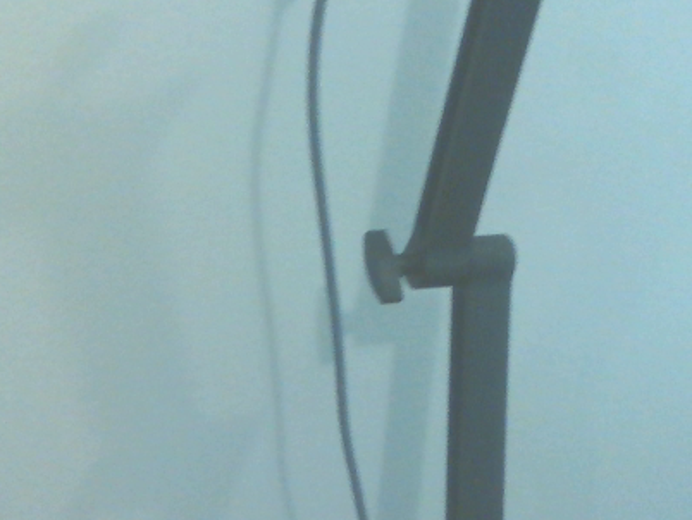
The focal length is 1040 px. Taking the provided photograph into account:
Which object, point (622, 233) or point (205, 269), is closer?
point (205, 269)

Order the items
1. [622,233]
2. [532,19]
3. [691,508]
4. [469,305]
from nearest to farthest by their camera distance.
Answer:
[532,19] → [469,305] → [622,233] → [691,508]

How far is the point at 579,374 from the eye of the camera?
70.8cm

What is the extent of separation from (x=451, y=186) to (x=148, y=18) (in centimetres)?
17.0

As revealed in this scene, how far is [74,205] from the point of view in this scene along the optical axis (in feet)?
1.763

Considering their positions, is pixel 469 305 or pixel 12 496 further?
pixel 12 496

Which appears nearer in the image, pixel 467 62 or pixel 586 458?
pixel 467 62

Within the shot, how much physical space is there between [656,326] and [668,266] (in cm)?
4.4

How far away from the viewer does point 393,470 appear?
684 mm

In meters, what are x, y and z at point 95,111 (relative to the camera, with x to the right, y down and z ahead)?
(-0.126, -0.075, 0.523)

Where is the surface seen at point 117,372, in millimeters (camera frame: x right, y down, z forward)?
(-129, 64, 581)

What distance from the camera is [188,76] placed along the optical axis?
0.535 m

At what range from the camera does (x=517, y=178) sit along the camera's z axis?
0.631 m

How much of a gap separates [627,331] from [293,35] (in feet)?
1.034

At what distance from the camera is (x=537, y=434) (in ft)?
2.344

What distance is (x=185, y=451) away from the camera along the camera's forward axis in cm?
61.8

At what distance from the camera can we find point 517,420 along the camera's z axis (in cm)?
70.3

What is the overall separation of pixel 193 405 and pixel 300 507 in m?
0.112

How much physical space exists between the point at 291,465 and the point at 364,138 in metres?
0.213

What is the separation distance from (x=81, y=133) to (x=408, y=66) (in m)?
0.182

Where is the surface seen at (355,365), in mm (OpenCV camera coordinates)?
(6, 66, 642)

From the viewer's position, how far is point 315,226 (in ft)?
1.956

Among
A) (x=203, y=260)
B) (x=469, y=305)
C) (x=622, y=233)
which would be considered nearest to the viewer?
(x=469, y=305)
